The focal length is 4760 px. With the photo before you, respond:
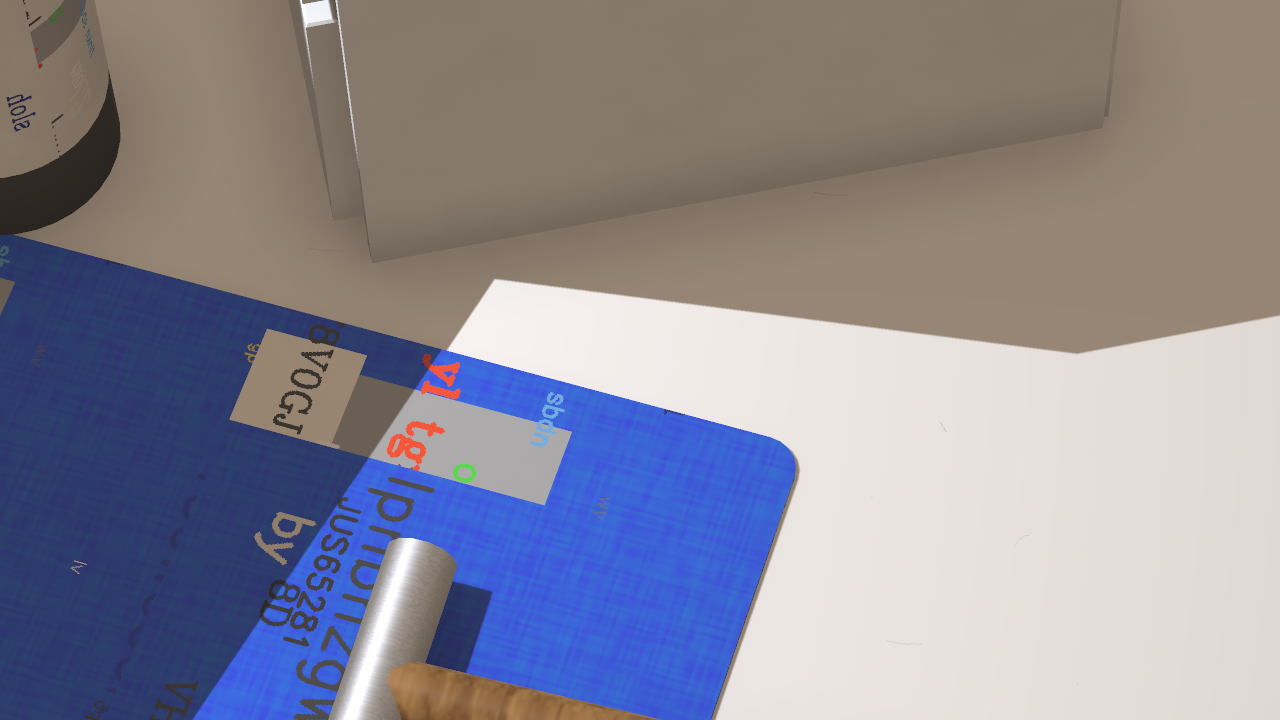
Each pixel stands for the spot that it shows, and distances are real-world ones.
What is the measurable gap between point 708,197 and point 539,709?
0.24 meters

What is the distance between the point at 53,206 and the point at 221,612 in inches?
7.24

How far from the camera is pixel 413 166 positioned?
1.76 meters

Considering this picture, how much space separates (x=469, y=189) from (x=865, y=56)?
157 mm

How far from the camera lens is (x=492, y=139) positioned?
176.1cm

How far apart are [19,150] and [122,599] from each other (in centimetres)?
17.5

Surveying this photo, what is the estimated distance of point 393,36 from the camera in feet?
5.55

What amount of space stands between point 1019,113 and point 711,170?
12.0 centimetres

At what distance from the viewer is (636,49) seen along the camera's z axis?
1.73 m

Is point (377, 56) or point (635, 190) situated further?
point (635, 190)

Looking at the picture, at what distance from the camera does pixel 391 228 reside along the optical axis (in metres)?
1.80

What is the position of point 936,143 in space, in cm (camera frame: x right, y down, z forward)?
(11.4, -8.3, 182.6)

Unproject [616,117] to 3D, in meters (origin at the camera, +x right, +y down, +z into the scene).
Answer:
(-0.009, -0.090, 1.765)

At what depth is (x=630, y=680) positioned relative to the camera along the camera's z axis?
1.72m

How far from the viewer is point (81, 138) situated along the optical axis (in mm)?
1799

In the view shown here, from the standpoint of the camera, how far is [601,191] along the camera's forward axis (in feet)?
5.93

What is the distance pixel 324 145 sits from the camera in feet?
5.80

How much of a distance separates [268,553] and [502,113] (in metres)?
0.18

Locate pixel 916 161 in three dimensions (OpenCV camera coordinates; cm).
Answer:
(10.7, -7.7, 183.4)
